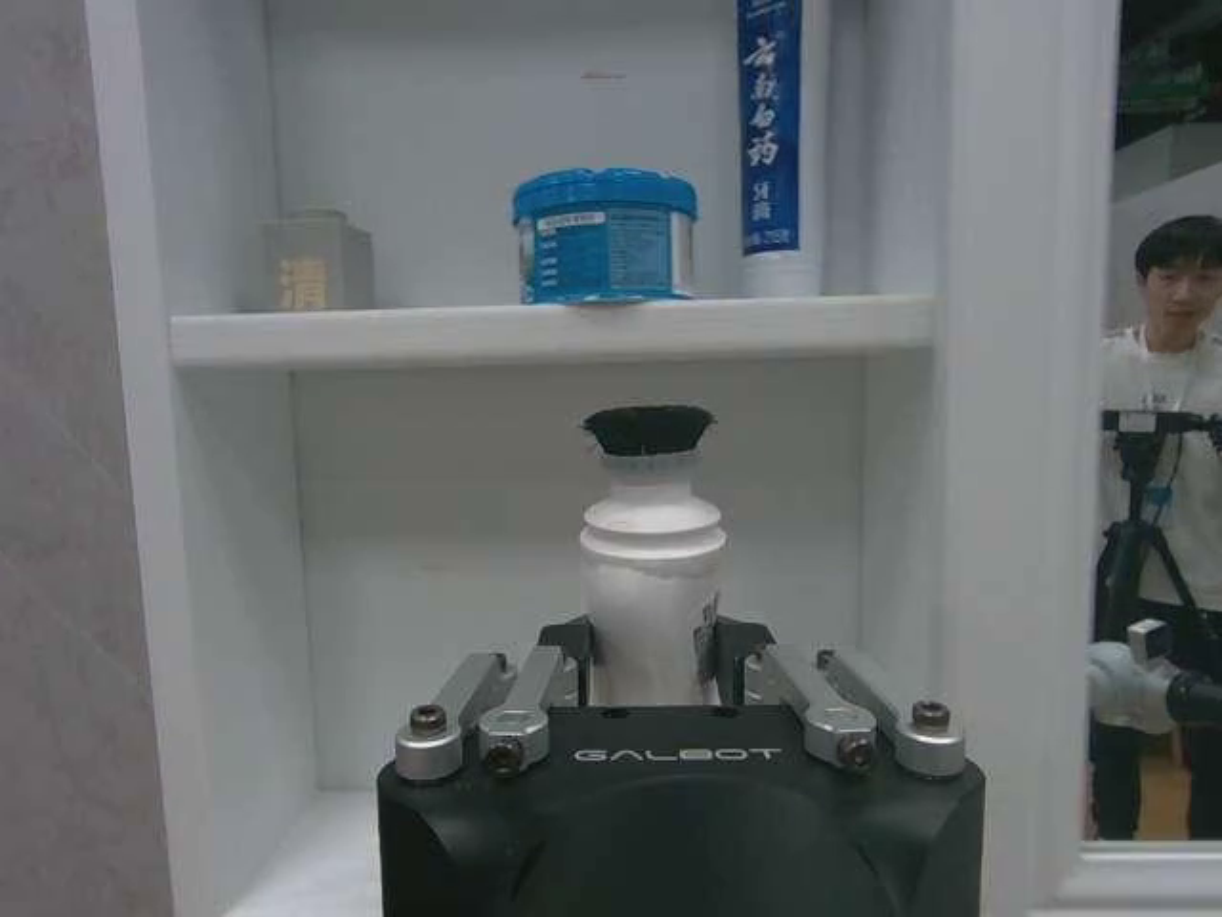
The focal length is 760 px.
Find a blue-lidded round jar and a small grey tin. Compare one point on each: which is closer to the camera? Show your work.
Blue-lidded round jar: at (604, 235), depth ~ 24.6 cm
Small grey tin: at (317, 264), depth ~ 28.8 cm
Comparison: 24.6 < 28.8
Answer: blue-lidded round jar
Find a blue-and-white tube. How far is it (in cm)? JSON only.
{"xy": [772, 146], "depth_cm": 30.3}
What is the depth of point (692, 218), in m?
0.26
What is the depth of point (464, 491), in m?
0.35
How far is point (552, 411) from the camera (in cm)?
34.7
